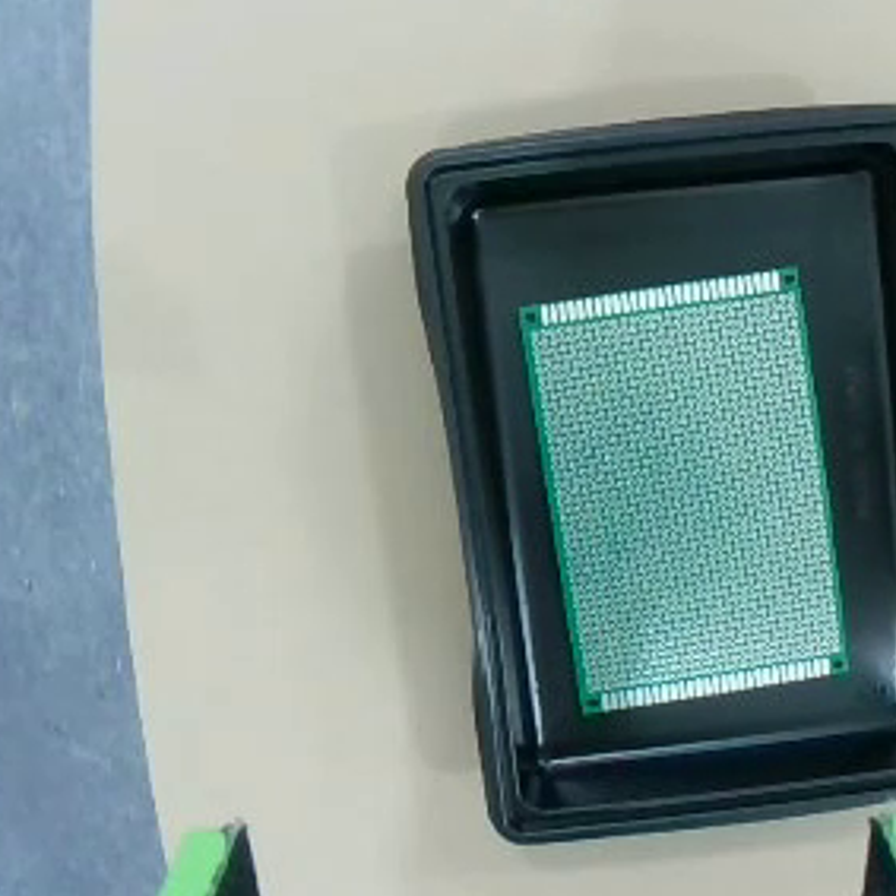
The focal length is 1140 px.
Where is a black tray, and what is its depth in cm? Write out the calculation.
Position in the image: (824, 194)
Edges: (667, 123), (744, 818)
Apparent size = √((744 - 667)² + (818 - 123)²) = 699 px
Real size ≈ 19.1 cm
Depth = focal length × real size / apparent size = 1140 × 19.1 / 699 = 31.2 cm
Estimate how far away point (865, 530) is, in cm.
32.2
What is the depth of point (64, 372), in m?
1.184
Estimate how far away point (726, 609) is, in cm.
32.8
